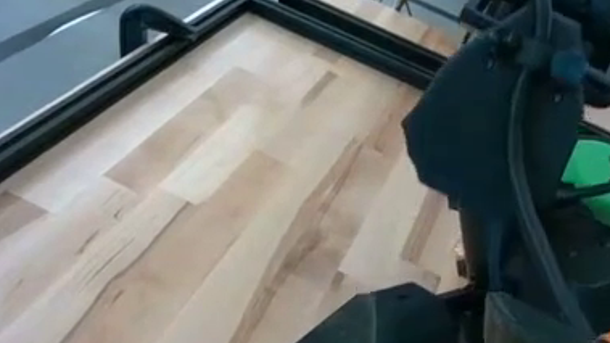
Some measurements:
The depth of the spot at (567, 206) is 24 cm.
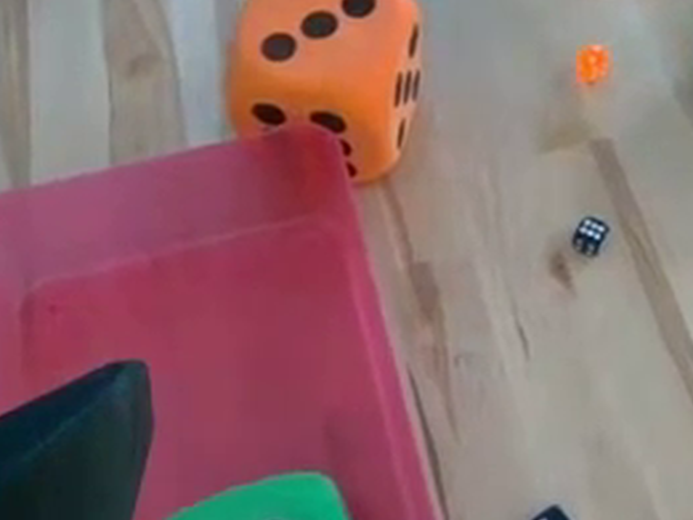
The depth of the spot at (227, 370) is 41 cm.
